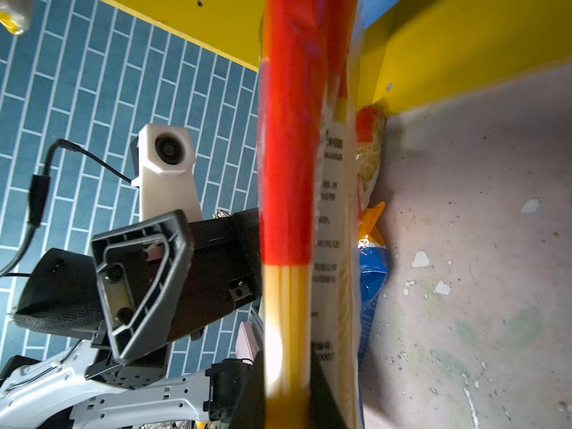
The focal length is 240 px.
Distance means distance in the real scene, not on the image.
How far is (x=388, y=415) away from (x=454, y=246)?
0.611 ft

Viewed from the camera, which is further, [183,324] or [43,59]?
[43,59]

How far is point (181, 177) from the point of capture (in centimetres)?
16.7

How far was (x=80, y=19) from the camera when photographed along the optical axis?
1.881ft

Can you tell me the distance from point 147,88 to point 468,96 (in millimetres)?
685

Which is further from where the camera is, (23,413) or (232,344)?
(232,344)

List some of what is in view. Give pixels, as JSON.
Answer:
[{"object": "pack", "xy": [286, 148]}]

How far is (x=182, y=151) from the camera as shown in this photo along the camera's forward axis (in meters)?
0.17

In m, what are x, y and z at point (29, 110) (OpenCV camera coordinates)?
(-0.578, -0.218, 0.541)

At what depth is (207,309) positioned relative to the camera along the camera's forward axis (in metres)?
0.14

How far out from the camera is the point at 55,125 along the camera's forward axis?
558 mm

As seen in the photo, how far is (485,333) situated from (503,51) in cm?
23.2

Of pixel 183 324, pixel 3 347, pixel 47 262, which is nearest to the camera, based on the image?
pixel 183 324

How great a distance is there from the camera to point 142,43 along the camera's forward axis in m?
0.62

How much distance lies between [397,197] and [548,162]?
13.7cm

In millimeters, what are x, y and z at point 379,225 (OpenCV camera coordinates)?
(126, 14, 327)

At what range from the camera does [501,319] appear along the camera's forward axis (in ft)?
0.63

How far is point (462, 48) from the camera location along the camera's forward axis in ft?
0.86
